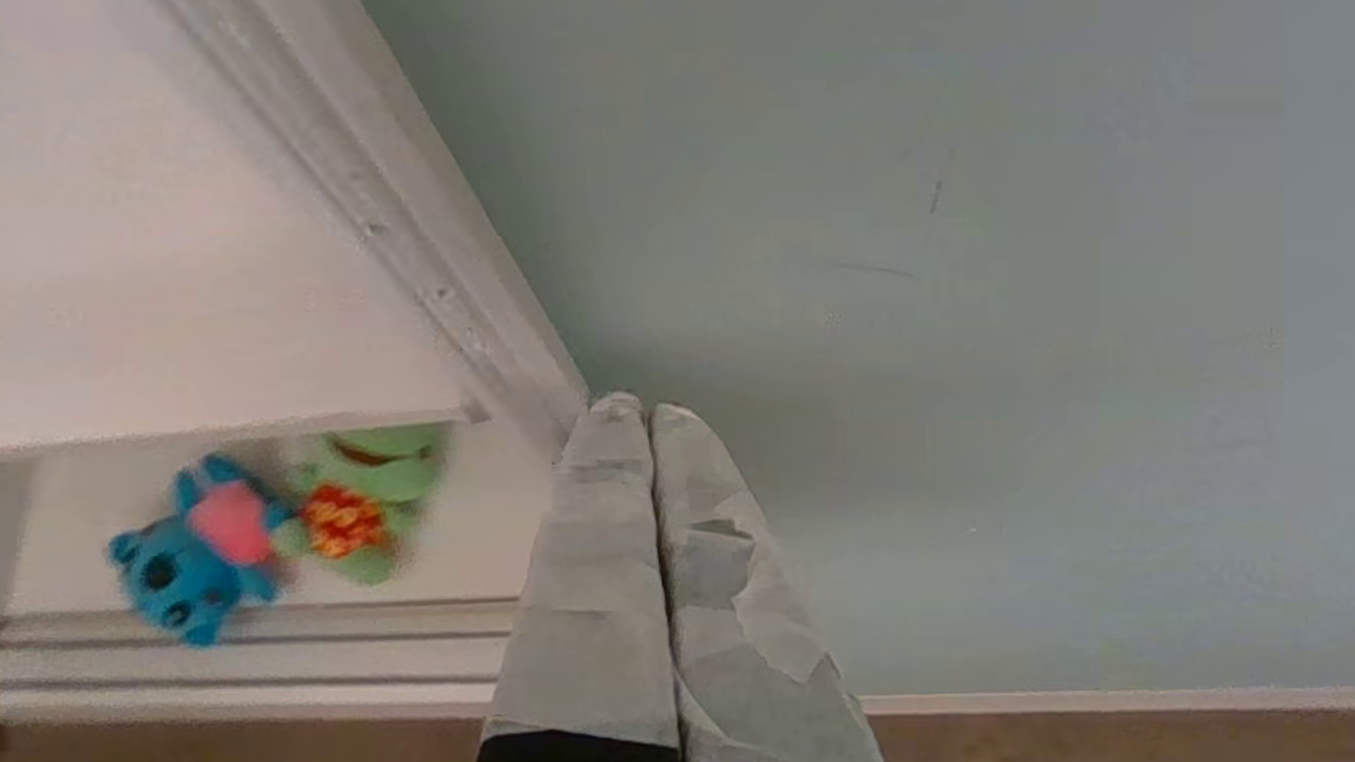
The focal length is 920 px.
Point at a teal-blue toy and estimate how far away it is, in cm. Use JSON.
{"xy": [192, 559], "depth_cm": 86.6}
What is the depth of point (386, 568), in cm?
86.5
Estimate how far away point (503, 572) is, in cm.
87.4
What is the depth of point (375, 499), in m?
0.87
